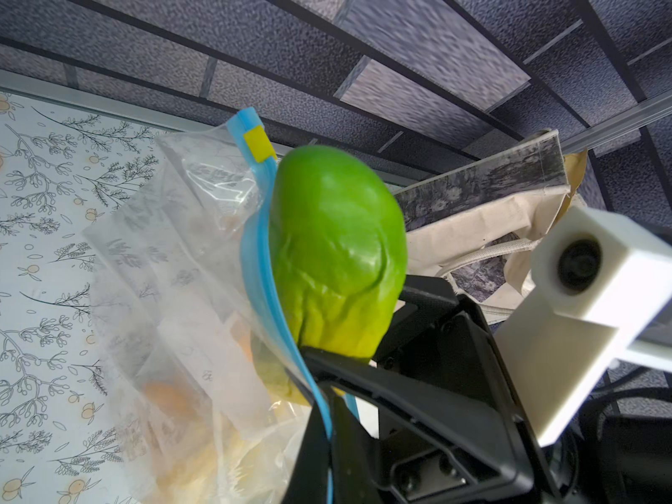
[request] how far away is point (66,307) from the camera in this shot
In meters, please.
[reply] ~0.291 meters.
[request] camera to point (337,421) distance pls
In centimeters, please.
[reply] ~8.1 centimeters.
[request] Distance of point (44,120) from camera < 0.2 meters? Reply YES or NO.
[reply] NO.
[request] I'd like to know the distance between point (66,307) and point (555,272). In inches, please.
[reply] ~16.4 inches.
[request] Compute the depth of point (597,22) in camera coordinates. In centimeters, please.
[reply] ~40.5 centimeters.
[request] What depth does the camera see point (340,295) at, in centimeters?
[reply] ~9.9 centimeters.
